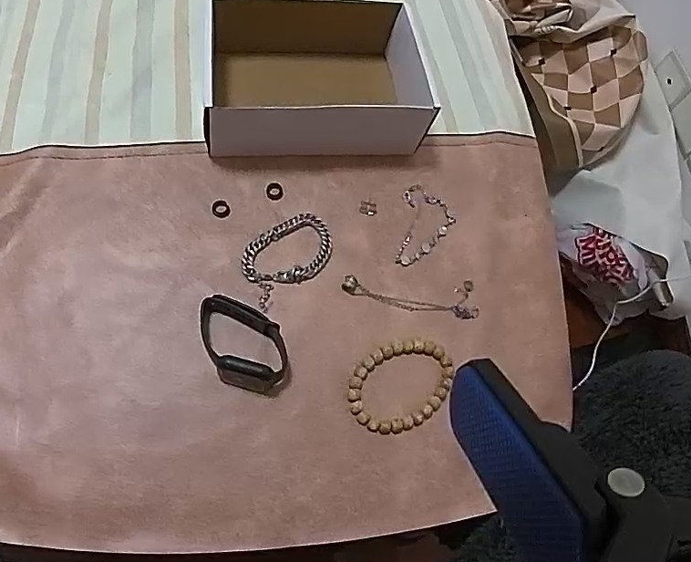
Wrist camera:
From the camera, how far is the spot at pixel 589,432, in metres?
0.392
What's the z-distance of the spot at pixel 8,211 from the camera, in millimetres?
390
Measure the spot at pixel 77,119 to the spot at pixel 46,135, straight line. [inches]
1.2
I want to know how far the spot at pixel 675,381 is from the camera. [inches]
15.4
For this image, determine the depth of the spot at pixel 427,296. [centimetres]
44.4
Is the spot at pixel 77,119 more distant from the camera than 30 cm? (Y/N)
Y
